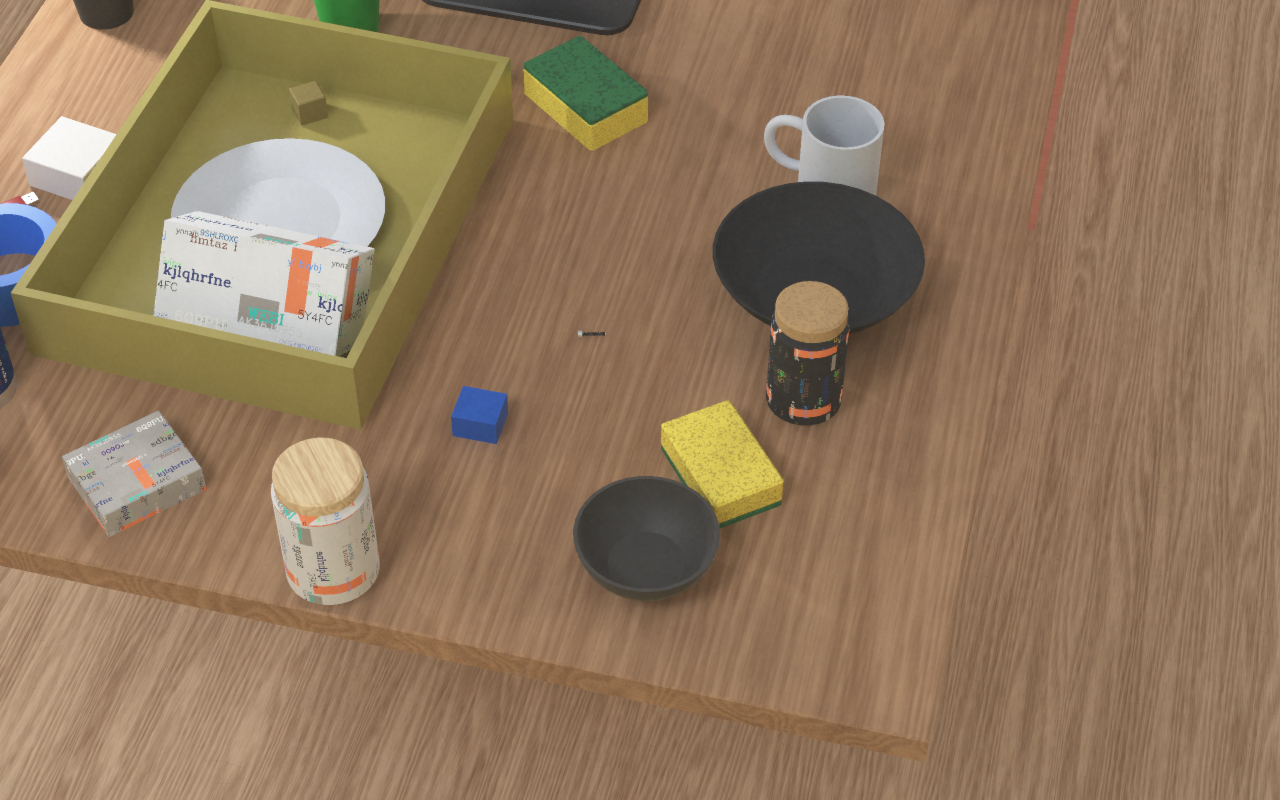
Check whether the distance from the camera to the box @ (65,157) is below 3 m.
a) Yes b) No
a) Yes
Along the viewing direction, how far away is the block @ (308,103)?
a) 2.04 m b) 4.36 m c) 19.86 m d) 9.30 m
a) 2.04 m
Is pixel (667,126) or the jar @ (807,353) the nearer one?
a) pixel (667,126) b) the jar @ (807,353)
b) the jar @ (807,353)
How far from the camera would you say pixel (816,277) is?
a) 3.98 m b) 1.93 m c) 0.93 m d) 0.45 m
b) 1.93 m
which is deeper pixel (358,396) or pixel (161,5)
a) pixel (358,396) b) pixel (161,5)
b) pixel (161,5)
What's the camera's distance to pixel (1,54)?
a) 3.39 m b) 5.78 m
a) 3.39 m
